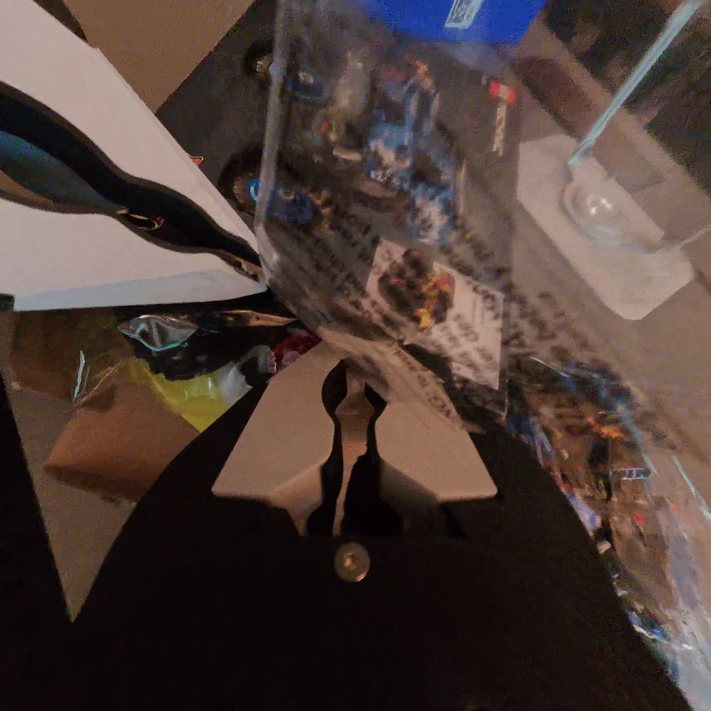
(1) Taking depth into account, what's the distance between point [48, 205] and point [70, 42] in cm?
Solution: Straight line: 3.4 cm.
(2) How much further away from here is point [473, 24] than point [70, 42] in cm?
Solution: Point [473, 24] sits 32.2 cm further back.
(3) camera to point [367, 54] distance pls
[cm]
Solution: I'd estimate 18.8 cm.
(4) Range to point [48, 205] in cm?
Solution: Roughly 6.2 cm.
(5) Does point [142, 247] sit beyond the 3 cm mark from the camera? Reply YES or NO.
Solution: YES
(6) What depth would a depth sensor at the camera report for point [697, 454] in cm?
Solution: That's 24.2 cm.
(7) Along the viewing direction, how far away is point [624, 152] in cm?
Solution: Roughly 40.5 cm from the viewpoint.
